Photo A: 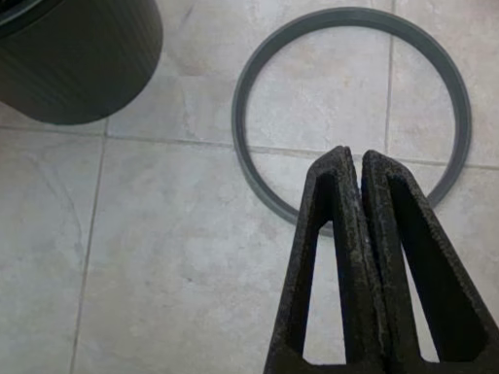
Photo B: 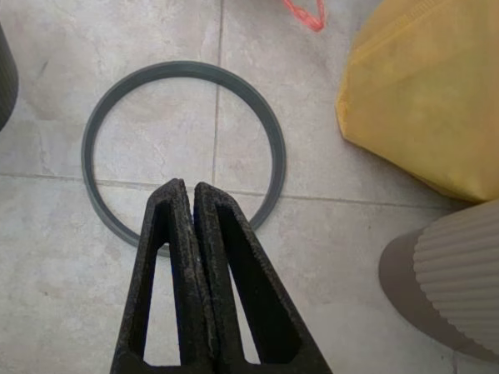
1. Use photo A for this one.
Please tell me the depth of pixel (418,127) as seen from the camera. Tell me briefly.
Pixel (418,127) sits about 66.3 cm away.
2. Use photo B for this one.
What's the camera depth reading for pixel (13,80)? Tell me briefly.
Somewhere near 62.2 cm.
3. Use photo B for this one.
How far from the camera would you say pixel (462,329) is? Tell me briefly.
Maybe 59.1 cm.
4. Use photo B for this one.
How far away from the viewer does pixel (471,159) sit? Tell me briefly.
58.8 cm from the camera.
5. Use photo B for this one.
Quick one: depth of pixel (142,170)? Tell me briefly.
Pixel (142,170) sits about 66.8 cm away.
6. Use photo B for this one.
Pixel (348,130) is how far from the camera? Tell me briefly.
It's roughly 70.3 cm from the lens.
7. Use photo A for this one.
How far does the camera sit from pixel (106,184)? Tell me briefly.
Somewhere near 68.4 cm.
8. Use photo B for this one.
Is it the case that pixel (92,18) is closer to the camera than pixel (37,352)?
no
